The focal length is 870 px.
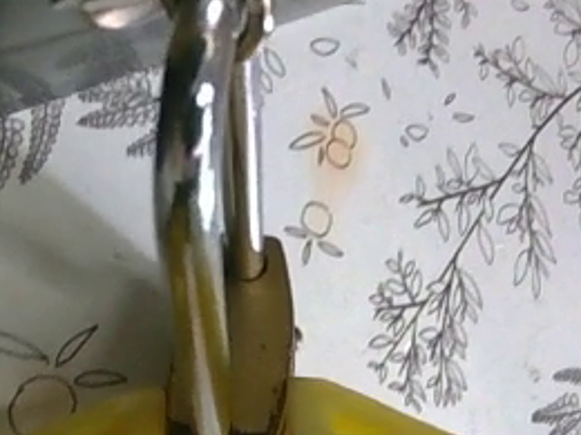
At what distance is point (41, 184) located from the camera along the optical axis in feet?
0.36

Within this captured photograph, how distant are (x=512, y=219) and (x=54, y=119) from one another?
0.09 metres

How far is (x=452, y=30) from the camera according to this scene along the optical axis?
170 millimetres

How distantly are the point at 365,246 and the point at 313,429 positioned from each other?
63 millimetres

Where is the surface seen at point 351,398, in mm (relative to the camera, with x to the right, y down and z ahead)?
(6, 17, 89)

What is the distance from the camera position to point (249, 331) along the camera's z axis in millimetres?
95

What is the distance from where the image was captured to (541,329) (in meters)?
0.17

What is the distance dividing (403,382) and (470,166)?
44 millimetres

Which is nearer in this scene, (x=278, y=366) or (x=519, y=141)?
(x=278, y=366)

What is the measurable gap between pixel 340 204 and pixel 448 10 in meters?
0.05

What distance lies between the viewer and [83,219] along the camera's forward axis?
112mm

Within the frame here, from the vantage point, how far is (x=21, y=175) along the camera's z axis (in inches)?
4.24

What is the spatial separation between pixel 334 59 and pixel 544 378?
6.9 cm

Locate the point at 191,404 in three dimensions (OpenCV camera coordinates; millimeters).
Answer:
(-10, 18, 85)

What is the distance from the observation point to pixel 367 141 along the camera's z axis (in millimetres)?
149

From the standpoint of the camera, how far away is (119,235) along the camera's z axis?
0.12m

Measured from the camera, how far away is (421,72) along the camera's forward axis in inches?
6.34

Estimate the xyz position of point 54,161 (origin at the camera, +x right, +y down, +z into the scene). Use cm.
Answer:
(-3.1, -0.7, 11.1)

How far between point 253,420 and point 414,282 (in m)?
0.06

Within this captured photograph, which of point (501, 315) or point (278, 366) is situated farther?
point (501, 315)
